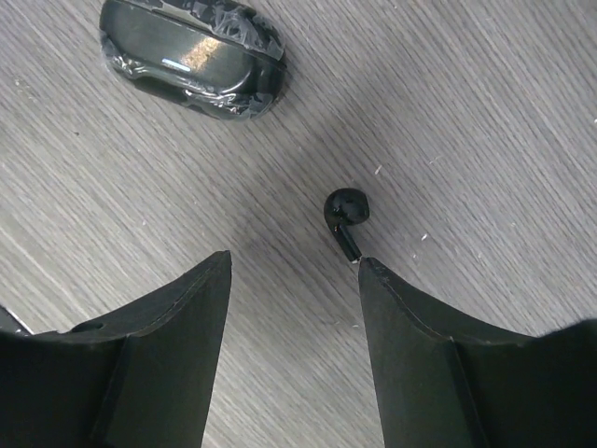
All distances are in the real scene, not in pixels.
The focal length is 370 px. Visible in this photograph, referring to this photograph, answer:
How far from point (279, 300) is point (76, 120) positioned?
0.372ft

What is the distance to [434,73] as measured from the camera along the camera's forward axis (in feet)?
0.45

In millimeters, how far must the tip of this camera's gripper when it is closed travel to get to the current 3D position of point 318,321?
31

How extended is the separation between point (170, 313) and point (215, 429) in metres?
0.12

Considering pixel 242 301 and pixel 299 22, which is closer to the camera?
pixel 299 22

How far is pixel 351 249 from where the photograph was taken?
0.15 meters

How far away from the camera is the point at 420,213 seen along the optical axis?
0.491 feet

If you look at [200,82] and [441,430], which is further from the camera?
[200,82]

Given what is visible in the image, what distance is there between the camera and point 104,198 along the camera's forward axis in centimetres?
15.6

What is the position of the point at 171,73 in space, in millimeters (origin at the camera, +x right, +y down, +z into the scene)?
(-43, -50, 121)

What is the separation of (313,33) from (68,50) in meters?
0.10

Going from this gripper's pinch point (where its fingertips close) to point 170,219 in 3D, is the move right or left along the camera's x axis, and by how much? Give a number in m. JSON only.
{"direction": "left", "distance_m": 0.053}

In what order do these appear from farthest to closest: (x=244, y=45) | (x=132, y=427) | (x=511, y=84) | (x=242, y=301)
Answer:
1. (x=242, y=301)
2. (x=511, y=84)
3. (x=244, y=45)
4. (x=132, y=427)

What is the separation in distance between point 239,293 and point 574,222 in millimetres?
143

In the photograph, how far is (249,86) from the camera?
0.12 m

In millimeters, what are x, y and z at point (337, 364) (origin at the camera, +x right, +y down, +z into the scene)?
(17, 64, 167)

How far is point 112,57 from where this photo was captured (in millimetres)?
122

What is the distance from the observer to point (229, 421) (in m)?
0.18

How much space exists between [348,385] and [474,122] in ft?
0.41

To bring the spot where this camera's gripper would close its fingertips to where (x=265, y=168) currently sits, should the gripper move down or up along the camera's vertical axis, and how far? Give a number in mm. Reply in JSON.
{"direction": "up", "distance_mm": 40}

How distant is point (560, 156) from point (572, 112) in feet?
0.06

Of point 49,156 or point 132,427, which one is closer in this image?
point 132,427

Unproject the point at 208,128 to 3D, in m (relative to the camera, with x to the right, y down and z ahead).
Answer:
(-0.037, -0.038, 0.147)

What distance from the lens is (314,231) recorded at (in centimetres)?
15.4

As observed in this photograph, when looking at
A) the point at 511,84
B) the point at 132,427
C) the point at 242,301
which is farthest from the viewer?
the point at 242,301

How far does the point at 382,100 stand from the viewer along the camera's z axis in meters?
0.14

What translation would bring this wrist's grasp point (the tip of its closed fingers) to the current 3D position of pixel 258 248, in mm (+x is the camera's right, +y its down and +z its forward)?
(-15, -7, 7)
